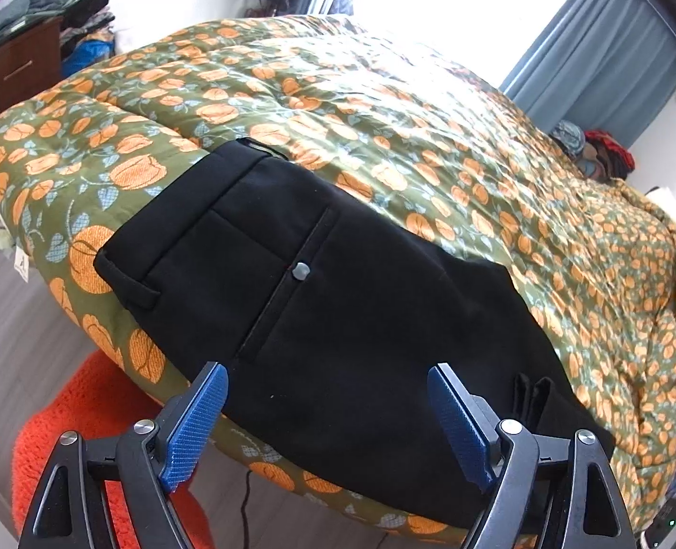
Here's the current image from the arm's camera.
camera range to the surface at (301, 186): 20.8 cm
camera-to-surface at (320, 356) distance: 17.2 cm
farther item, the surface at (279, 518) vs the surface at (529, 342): The surface at (279, 518)
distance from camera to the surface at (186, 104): 28.4 cm
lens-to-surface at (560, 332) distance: 33.5 cm
